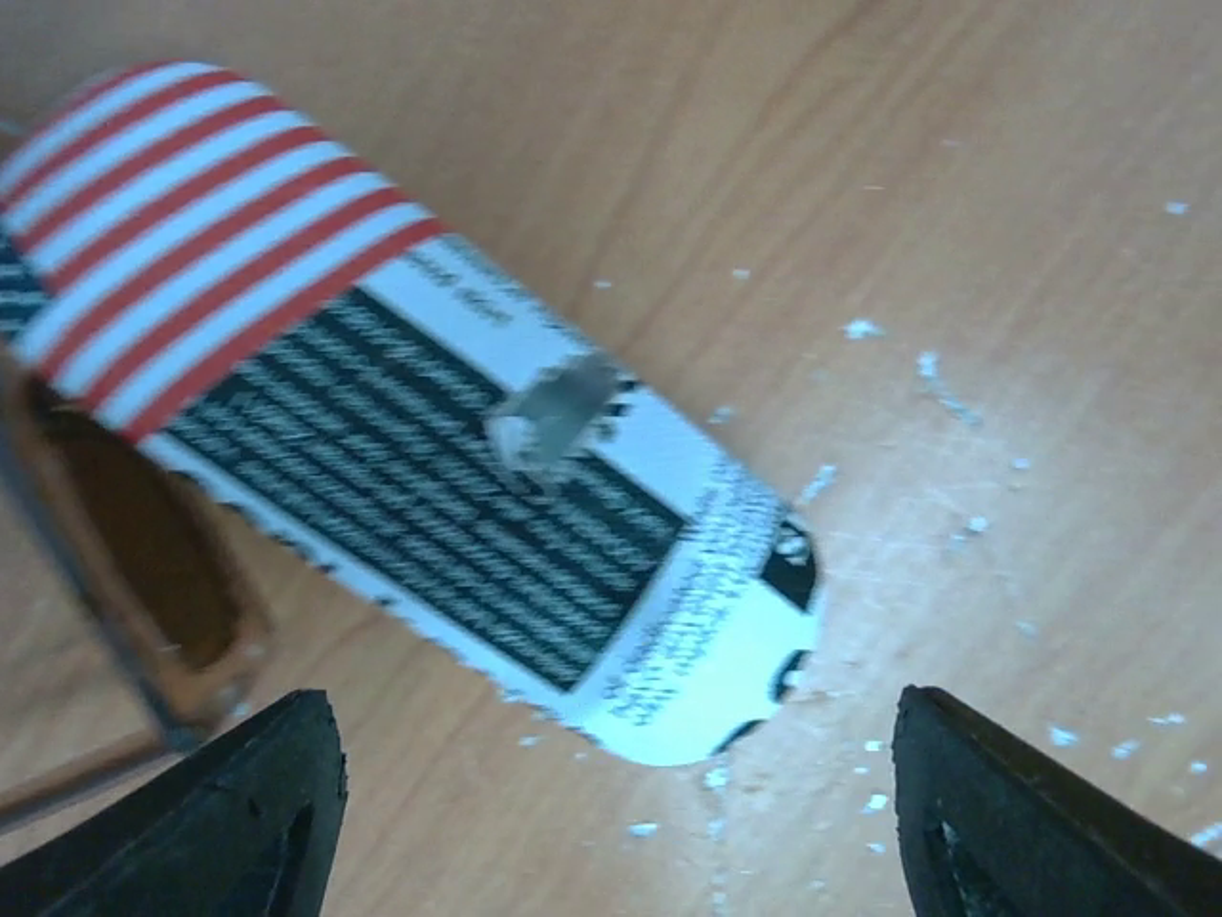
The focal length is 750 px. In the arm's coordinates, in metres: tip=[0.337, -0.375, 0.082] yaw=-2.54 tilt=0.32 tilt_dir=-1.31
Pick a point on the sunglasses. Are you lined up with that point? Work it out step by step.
Sunglasses: pixel (134, 564)
Where the gripper would land: (594, 641)
Gap right in the picture ≈ -0.076 m
Gap up in the picture ≈ 0.015 m
Picture right, in the arm's axes = (cos(yaw), sin(yaw)) = (cos(-2.54), sin(-2.54)) = (-0.824, -0.566)
Picture up, in the arm's axes = (-sin(yaw), cos(yaw)) = (0.566, -0.824)
Move = gap right × picture right + gap up × picture up = -0.076 × (-0.824, -0.566) + 0.015 × (0.566, -0.824) = (0.071, 0.031) m
Goal = tip + move = (0.337, -0.375) + (0.071, 0.031) = (0.408, -0.344) m
Distance to move = √(0.071² + 0.031²) = 0.077 m
Lined up (within 0.02 m)? 0.077 ≥ 0.02, so no
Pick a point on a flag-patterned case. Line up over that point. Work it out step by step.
Flag-patterned case: pixel (438, 421)
Where the gripper would land: (594, 641)
Gap right in the picture ≈ -0.024 m
Gap up in the picture ≈ 0.039 m
Picture right, in the arm's axes = (cos(yaw), sin(yaw)) = (cos(-2.54), sin(-2.54)) = (-0.824, -0.566)
Picture up, in the arm's axes = (-sin(yaw), cos(yaw)) = (0.566, -0.824)
Move = gap right × picture right + gap up × picture up = -0.024 × (-0.824, -0.566) + 0.039 × (0.566, -0.824) = (0.042, -0.019) m
Goal = tip + move = (0.337, -0.375) + (0.042, -0.019) = (0.379, -0.394) m
Distance to move = √(0.042² + (-0.019)²) = 0.046 m
Lined up already (within 0.02 m)? 0.046 ≥ 0.02, so no
